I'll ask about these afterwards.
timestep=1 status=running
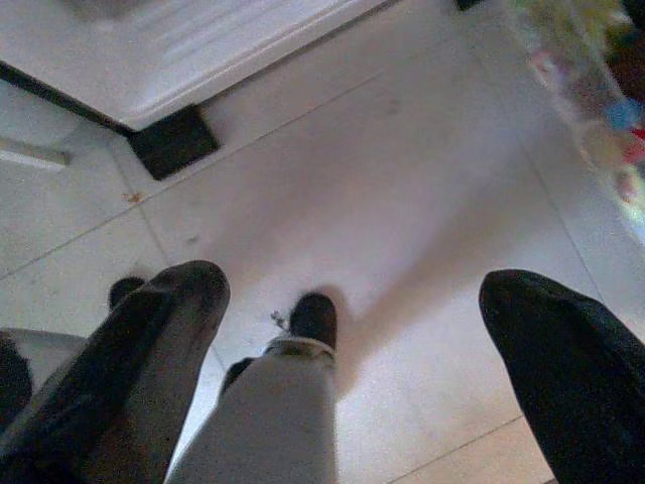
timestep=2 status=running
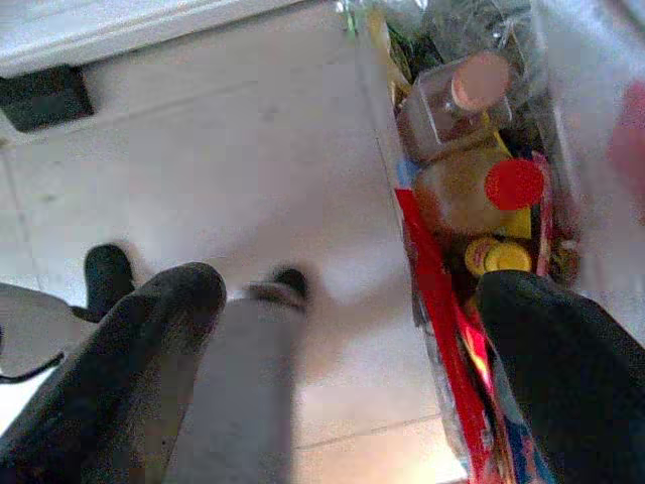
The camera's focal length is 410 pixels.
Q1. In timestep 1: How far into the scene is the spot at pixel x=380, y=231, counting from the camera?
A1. 0.611 m.

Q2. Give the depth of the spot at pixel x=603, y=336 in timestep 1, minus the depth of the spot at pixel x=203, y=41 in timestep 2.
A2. -0.522 m.

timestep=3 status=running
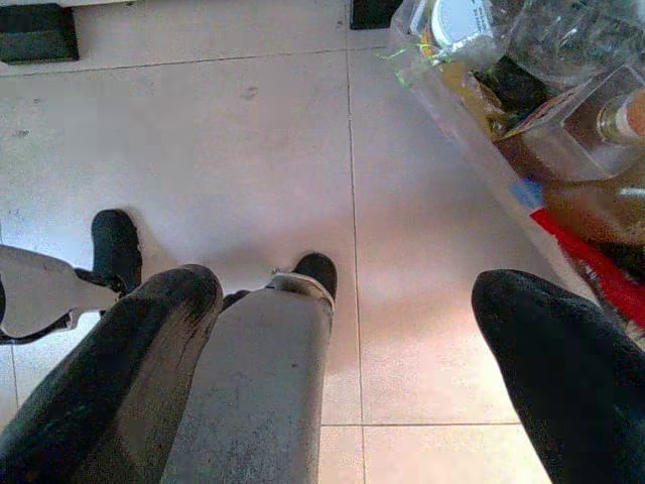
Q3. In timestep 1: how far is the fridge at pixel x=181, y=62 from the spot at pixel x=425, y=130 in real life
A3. 0.348 m.

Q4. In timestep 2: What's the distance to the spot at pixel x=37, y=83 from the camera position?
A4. 0.549 m.

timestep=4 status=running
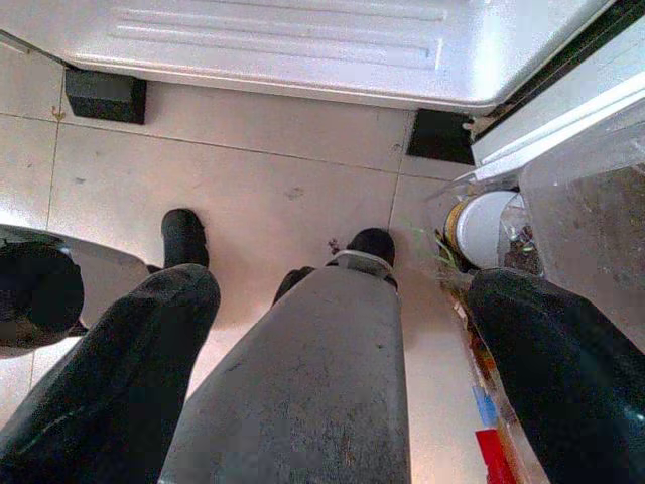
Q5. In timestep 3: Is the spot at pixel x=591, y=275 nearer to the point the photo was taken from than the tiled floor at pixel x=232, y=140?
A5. Yes.

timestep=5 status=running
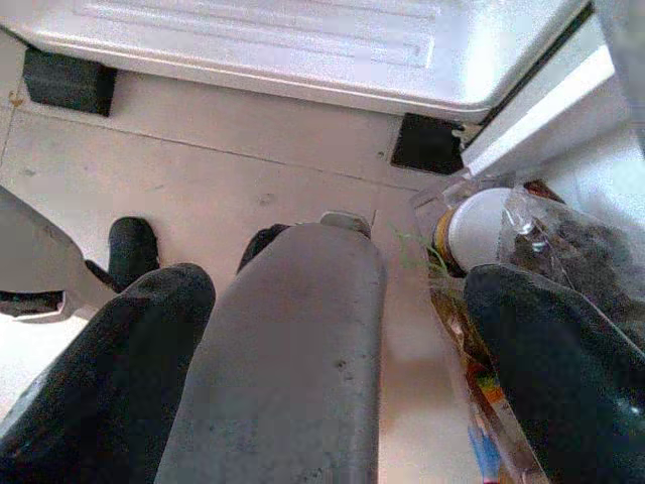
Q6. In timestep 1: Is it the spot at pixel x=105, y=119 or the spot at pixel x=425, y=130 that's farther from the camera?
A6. The spot at pixel x=425, y=130.

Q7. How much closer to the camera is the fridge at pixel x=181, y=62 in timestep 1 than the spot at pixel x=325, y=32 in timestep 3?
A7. 0.094 m.

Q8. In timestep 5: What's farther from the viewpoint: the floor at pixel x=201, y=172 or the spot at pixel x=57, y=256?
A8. The floor at pixel x=201, y=172.

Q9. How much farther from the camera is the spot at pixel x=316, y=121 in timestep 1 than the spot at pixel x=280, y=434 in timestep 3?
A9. 0.491 m.

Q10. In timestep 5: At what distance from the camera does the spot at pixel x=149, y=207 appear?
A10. 0.572 m.

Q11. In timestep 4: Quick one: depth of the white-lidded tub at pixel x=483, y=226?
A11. 0.318 m.

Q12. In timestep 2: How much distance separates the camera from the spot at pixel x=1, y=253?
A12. 0.609 m.

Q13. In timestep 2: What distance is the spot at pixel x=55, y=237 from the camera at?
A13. 0.610 m.

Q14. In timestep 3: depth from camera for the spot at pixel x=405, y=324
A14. 0.610 m.

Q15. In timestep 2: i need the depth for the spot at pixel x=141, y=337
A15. 0.067 m.

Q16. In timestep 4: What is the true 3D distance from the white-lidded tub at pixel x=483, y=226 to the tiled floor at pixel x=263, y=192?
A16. 0.369 m.

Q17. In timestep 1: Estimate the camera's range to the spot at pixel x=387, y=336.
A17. 0.611 m.

